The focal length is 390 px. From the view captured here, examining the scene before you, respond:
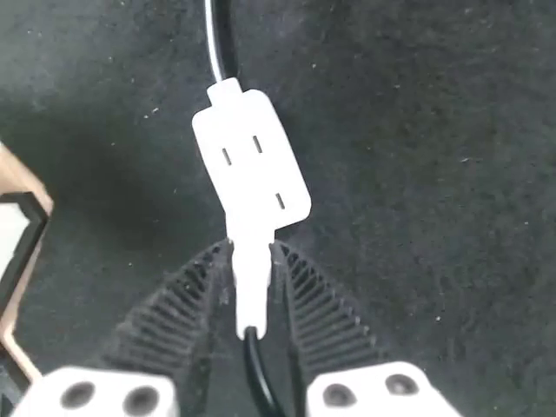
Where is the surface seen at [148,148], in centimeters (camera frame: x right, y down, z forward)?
(-4.8, -2.1, 15.4)

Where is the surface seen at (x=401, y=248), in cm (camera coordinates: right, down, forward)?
(5.2, 1.8, 15.9)

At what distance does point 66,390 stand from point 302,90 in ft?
0.40

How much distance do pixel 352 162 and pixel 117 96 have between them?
94 millimetres

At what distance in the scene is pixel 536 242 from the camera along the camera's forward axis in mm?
159

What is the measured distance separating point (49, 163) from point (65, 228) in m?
0.03

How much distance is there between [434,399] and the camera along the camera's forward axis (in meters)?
0.07

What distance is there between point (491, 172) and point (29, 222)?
0.18 metres

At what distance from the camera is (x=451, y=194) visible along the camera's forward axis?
0.514ft

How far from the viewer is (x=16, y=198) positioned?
15.4 cm

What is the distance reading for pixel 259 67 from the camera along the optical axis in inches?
5.89

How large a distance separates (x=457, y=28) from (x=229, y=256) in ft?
0.39

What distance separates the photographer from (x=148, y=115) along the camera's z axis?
15.2 centimetres

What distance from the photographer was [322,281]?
10.7cm

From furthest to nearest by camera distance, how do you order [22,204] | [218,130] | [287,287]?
[22,204]
[218,130]
[287,287]

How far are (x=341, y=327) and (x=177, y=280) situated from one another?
45 millimetres

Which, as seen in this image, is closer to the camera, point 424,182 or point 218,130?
point 218,130

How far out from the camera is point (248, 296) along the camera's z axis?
11.8cm

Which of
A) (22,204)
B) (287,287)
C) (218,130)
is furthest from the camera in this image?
(22,204)

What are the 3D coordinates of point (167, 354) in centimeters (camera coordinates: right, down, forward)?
(-2.2, 3.2, 8.3)

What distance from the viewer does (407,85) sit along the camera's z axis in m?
0.15

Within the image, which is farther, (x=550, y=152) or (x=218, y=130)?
(x=550, y=152)
